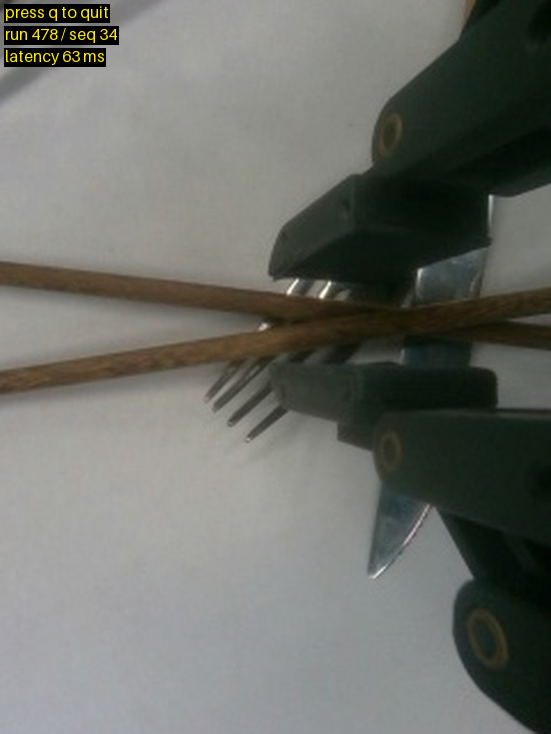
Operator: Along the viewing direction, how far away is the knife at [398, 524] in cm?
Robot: 11.4 cm
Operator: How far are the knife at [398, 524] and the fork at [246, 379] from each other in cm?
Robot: 4.9 cm
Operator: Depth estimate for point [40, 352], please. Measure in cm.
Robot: 13.7 cm
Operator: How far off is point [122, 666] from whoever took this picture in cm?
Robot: 12.3 cm
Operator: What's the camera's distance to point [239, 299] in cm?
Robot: 12.6 cm
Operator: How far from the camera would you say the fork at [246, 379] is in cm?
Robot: 12.5 cm
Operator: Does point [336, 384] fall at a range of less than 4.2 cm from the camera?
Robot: No
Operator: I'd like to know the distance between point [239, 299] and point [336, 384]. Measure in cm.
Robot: 5.6 cm
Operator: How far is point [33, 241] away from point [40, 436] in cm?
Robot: 5.5 cm
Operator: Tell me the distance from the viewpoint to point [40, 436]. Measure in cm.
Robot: 13.4 cm
